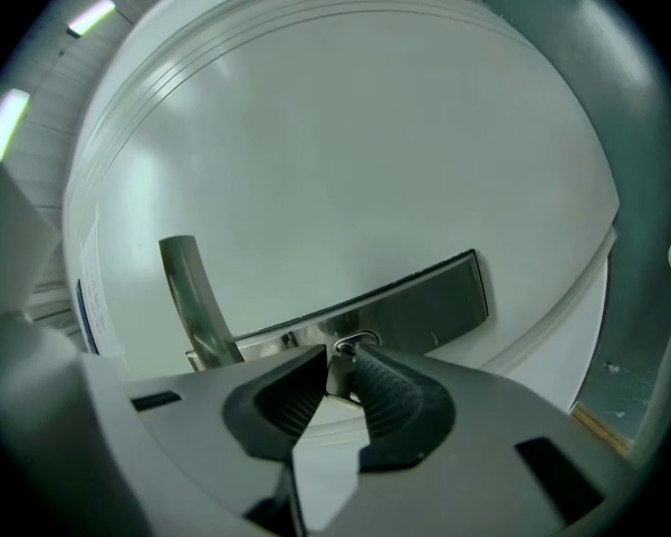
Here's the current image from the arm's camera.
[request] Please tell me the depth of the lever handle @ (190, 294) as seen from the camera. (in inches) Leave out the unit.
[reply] 3.8
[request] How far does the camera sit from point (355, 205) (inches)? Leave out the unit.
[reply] 5.7
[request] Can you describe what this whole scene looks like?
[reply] A wrist or gripper camera looks closely at a white door fitted with shiny metal hardware, with a gripper's dark, ridged fingertips in the foreground. A grey-green surface runs along the right side, and bright lights shine on the ceiling at the upper left.
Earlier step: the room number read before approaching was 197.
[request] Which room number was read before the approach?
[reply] Room 197
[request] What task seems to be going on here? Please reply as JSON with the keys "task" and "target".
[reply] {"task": "operating a door", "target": "metal door hardware"}
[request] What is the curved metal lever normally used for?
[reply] It is normally pressed or turned by hand to unlatch and open a door.
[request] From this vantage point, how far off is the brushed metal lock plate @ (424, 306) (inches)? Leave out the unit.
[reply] 5.4
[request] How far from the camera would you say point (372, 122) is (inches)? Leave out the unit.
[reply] 5.4
